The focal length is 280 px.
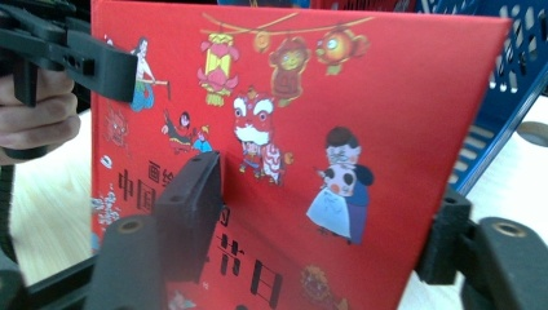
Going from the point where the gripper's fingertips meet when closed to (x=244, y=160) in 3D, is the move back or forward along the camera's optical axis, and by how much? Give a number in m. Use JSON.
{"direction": "back", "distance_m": 0.023}

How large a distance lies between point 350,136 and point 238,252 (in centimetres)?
5.8

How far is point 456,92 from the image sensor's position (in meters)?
0.06

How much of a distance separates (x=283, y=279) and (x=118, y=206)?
0.402 feet

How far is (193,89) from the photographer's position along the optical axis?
95 mm

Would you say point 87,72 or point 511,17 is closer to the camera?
point 87,72

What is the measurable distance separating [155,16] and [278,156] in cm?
6.7

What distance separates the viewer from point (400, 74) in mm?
59

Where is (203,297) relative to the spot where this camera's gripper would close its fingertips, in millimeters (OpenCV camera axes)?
(-38, 54, 6)

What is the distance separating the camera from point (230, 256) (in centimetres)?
10.0

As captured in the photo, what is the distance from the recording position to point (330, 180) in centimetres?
7.3

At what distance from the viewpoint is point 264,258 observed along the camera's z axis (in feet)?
0.30

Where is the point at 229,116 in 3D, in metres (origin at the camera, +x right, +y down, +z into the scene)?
(-0.014, -0.012, 0.089)

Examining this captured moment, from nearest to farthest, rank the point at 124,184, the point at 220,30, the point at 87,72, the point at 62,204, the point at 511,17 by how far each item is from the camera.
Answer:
1. the point at 220,30
2. the point at 87,72
3. the point at 124,184
4. the point at 511,17
5. the point at 62,204

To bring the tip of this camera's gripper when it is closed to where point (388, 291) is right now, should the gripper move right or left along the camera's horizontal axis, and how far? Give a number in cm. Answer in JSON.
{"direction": "right", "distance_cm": 2.0}

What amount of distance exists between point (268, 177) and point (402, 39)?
0.163 ft

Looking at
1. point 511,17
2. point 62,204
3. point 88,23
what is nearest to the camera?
point 88,23

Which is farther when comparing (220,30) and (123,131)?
(123,131)

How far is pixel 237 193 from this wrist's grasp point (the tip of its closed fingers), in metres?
0.03

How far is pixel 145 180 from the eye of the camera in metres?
0.14

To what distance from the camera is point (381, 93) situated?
0.06 meters

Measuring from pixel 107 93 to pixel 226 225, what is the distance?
8.7cm

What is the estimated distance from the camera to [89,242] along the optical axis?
0.978ft

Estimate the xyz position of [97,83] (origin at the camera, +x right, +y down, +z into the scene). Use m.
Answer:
(-0.084, -0.034, 0.133)

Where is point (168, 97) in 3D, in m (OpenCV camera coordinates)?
(-0.039, -0.021, 0.103)

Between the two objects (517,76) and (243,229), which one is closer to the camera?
(243,229)
